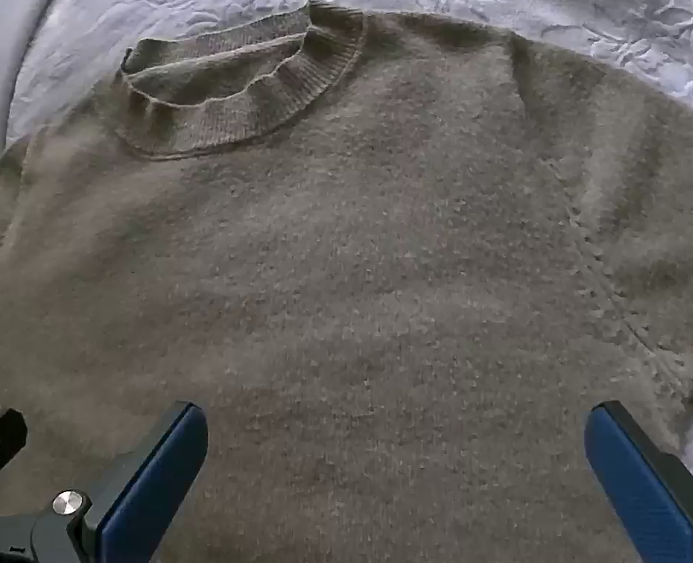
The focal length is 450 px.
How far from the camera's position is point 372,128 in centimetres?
19.5

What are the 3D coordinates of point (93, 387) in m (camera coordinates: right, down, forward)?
(-0.122, 0.050, 0.185)

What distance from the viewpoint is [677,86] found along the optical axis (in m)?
0.17

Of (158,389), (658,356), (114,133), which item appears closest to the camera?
(658,356)

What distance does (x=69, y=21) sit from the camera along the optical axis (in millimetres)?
285

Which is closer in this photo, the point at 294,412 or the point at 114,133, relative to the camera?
the point at 294,412

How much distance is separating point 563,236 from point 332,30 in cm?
15.5

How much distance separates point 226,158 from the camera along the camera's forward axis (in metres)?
0.21

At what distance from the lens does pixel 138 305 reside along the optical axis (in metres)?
0.20

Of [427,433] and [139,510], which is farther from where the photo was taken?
[427,433]

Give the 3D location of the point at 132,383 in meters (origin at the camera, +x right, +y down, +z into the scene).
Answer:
(-0.099, 0.046, 0.184)

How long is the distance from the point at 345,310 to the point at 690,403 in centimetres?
15.0

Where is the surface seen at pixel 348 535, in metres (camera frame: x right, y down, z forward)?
(-0.001, 0.097, 0.151)

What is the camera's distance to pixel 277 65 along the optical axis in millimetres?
212

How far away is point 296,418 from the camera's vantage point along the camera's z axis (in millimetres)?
167

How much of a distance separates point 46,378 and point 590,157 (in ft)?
0.95

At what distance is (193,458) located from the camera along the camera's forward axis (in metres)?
0.10

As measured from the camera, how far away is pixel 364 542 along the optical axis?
0.491 feet

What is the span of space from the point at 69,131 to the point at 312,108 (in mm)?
174

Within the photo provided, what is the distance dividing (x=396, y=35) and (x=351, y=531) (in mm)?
226

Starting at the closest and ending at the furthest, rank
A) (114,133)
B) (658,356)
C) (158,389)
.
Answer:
(658,356) → (158,389) → (114,133)

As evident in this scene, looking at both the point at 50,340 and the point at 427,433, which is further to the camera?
the point at 50,340

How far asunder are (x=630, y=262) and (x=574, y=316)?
0.119ft
